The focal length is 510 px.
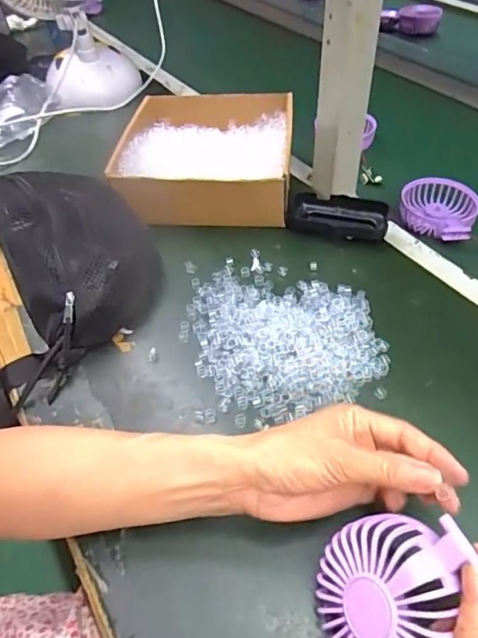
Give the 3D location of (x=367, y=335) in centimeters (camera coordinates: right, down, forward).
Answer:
(11.7, 1.2, 46.4)

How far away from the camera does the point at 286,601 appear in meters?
0.349

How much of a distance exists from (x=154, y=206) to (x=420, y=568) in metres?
0.436

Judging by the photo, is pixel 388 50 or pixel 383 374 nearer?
pixel 383 374

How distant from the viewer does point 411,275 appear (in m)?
0.525

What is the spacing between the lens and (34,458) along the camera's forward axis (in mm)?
361

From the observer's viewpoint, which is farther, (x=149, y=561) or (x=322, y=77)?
(x=322, y=77)

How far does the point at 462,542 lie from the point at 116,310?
0.335m

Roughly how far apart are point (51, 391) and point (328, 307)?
0.262 metres

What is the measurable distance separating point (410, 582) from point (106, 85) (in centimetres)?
81.2

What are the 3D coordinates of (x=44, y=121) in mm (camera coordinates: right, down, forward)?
(-304, -312, 770)

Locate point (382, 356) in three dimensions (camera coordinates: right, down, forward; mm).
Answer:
(127, 31, 452)

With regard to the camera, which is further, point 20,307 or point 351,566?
point 20,307

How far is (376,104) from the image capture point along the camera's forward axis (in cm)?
78.2

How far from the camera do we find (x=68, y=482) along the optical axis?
1.164 ft

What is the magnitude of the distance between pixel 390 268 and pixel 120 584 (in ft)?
1.220

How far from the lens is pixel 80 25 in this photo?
0.753m

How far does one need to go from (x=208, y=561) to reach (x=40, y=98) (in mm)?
747

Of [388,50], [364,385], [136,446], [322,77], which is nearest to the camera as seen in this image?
[136,446]

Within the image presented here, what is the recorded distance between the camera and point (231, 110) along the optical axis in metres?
0.662

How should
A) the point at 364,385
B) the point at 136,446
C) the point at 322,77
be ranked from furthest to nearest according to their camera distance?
the point at 322,77
the point at 364,385
the point at 136,446

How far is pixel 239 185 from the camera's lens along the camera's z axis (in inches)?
21.17

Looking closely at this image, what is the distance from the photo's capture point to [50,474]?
0.357 metres
